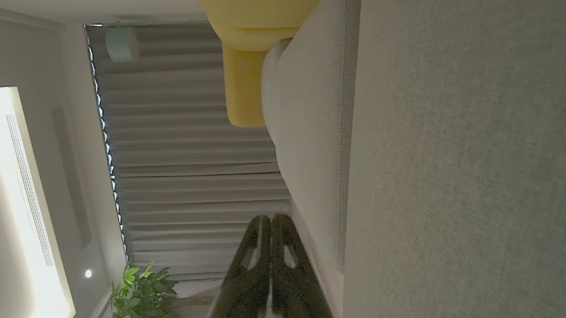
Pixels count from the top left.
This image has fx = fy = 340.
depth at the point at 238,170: 3845 millimetres
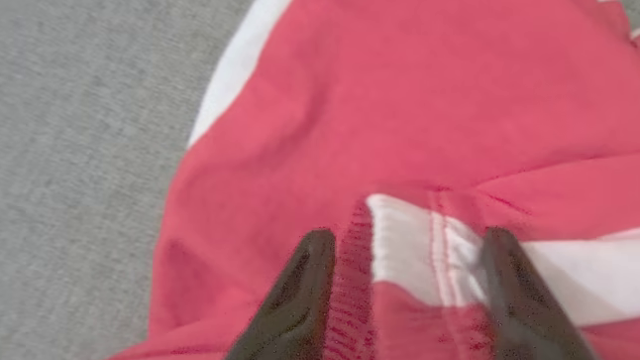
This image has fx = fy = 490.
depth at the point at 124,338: 143 millimetres
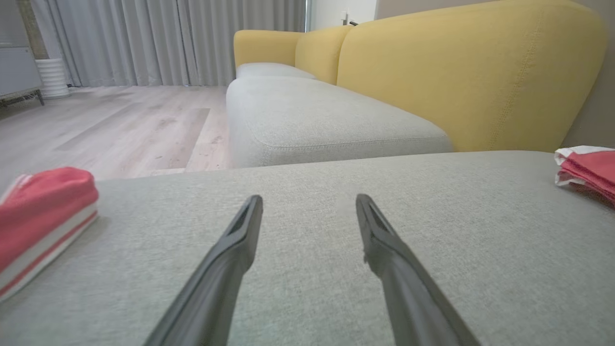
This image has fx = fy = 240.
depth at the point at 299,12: 3034 millimetres
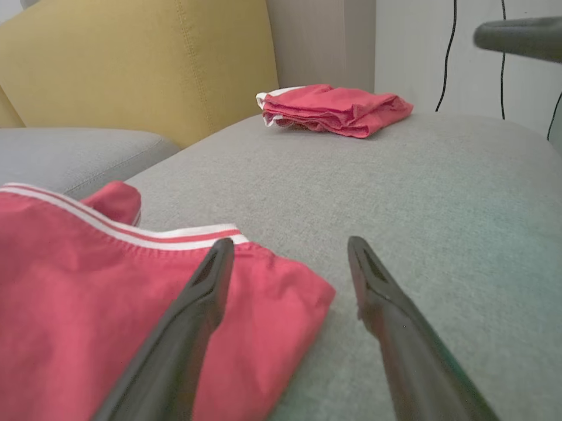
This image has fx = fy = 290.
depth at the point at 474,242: 185 millimetres
